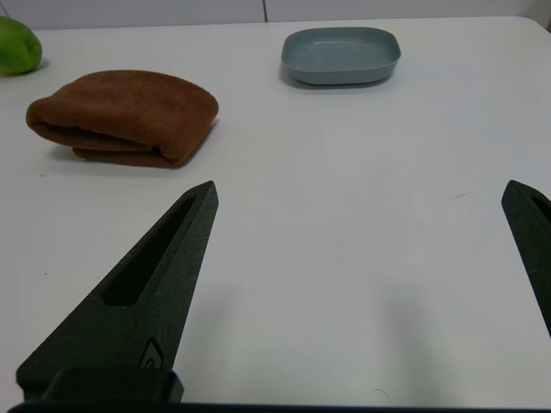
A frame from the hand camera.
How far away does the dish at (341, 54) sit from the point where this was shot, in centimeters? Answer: 47 centimeters
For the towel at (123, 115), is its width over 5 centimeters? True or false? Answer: true
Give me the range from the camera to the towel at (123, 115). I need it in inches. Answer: 11 inches
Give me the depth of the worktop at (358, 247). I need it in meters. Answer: 0.24 meters
